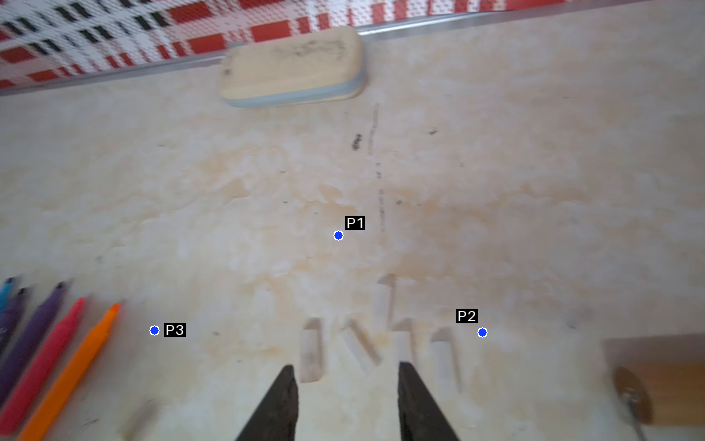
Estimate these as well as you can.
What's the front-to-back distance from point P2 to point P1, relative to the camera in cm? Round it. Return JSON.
{"value_cm": 5}

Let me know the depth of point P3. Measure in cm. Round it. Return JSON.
{"value_cm": 26}

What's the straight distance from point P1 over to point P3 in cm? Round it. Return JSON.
{"value_cm": 20}

